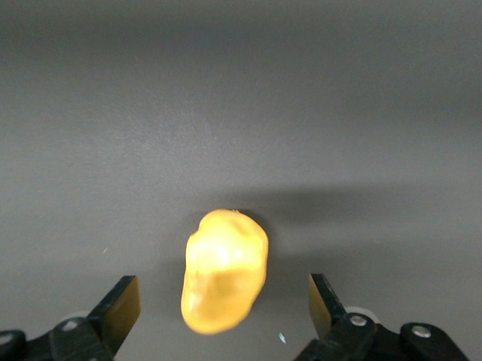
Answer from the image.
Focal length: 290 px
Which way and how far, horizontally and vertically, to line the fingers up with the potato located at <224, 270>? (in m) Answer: 0.003 m left and 0.000 m up in the tool frame.
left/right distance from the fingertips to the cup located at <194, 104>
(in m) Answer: I can't tell, because I don't see any cup.
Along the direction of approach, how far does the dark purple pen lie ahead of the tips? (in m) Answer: I can't tell, because I don't see any dark purple pen.
